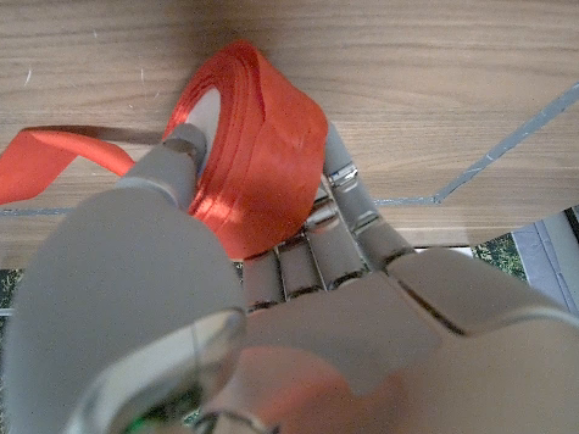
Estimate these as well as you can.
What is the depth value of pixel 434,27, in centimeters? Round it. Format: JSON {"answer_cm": 16}
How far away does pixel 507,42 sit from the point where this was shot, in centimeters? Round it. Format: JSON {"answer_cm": 17}
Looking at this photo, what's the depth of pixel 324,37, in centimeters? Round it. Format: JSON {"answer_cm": 16}
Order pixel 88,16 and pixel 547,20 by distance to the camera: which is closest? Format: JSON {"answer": "pixel 88,16"}
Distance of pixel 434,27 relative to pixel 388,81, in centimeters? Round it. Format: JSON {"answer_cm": 3}
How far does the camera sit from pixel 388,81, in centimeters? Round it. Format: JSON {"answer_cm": 19}
